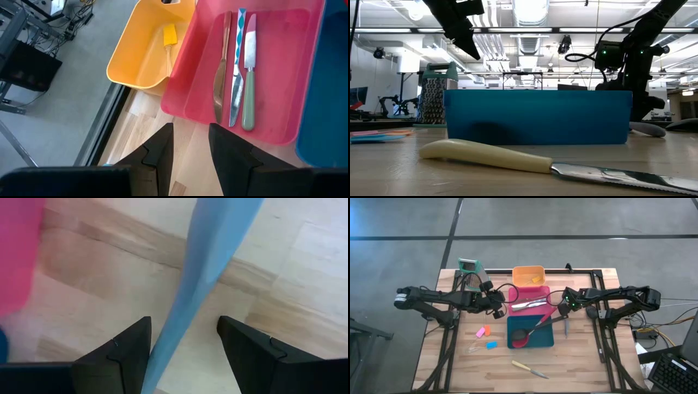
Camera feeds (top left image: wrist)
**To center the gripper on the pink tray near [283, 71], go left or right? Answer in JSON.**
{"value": "right"}

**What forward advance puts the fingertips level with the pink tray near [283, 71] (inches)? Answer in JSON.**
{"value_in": 7.1}

